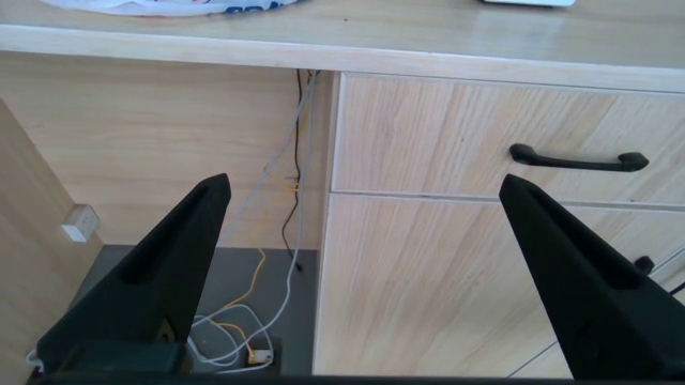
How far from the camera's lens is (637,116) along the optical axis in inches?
11.32

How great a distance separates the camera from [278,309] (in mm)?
1116

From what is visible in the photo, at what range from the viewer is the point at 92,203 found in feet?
3.538

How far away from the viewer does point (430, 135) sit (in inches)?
11.62

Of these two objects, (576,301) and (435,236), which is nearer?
(576,301)

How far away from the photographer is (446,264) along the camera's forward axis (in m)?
0.448

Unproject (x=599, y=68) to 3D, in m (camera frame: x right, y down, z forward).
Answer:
(0.188, -0.099, 0.261)

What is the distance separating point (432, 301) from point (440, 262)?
105 millimetres

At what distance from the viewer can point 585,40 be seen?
0.300 metres

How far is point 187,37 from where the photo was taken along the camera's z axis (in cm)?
23.6

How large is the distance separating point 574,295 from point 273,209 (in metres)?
1.052

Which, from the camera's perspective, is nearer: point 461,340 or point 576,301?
point 576,301

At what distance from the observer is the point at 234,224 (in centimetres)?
115.5

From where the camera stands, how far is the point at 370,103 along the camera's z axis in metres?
0.270

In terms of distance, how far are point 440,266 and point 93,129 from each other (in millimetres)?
909

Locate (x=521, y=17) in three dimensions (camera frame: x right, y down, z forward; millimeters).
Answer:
(163, -171, 326)

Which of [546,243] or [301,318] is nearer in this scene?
[546,243]

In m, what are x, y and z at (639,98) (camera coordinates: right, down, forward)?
(0.227, -0.080, 0.274)

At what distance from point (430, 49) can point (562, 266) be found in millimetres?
206

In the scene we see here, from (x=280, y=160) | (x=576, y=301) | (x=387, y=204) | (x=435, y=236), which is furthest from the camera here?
(x=280, y=160)

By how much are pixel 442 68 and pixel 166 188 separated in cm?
98.3

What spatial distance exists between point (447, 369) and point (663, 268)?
437 millimetres

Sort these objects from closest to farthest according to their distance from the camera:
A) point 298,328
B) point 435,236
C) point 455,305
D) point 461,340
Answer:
point 435,236 < point 455,305 < point 461,340 < point 298,328
